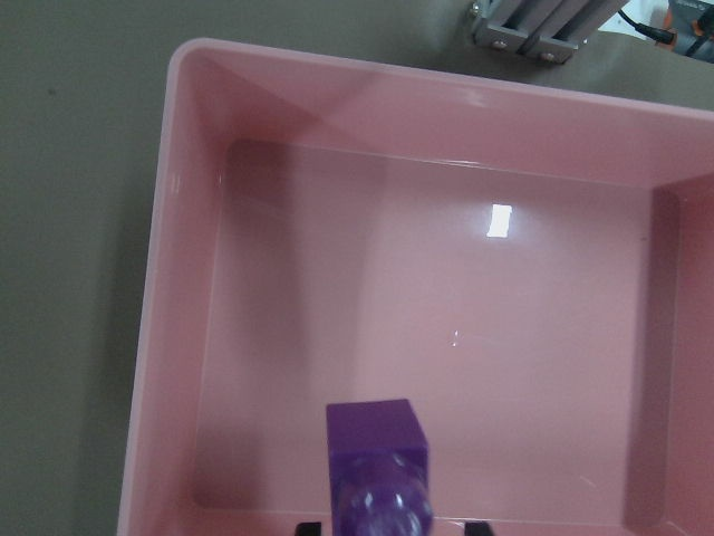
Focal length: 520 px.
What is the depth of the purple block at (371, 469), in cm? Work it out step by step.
Physical size ≈ 3.1 cm
Opposite edges: (329, 472), (426, 466)
Size in pixels = √((426 - 329)² + (472 - 466)²) = 97 px
Depth = focal length × physical size / size in pixels = 520 × 3.1 / 97 = 16.6 cm
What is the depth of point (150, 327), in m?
0.217
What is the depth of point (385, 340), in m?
0.320
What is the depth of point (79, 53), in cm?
30.9
